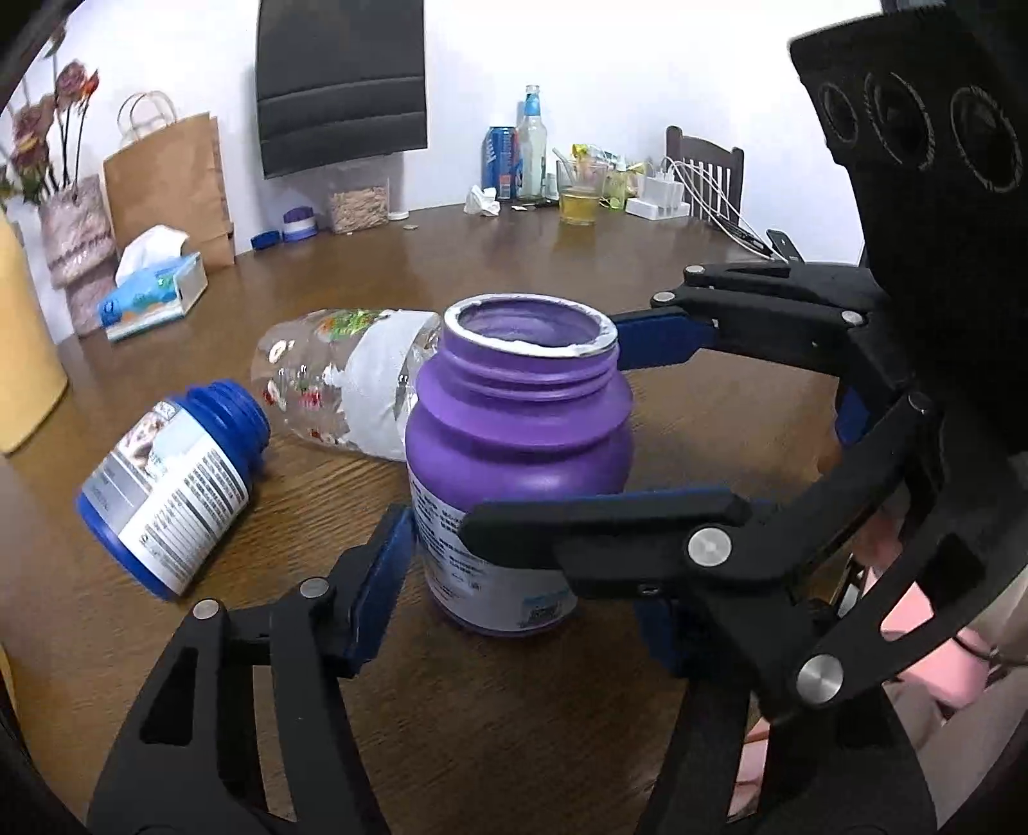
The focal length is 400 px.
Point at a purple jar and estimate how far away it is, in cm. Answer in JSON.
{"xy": [521, 463], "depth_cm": 8.3}
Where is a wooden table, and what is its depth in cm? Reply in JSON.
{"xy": [450, 283], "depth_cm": 36.7}
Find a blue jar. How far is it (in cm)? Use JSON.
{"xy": [174, 489], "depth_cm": 10.4}
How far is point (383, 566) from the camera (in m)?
0.09
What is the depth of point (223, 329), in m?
0.30
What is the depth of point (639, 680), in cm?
11.1
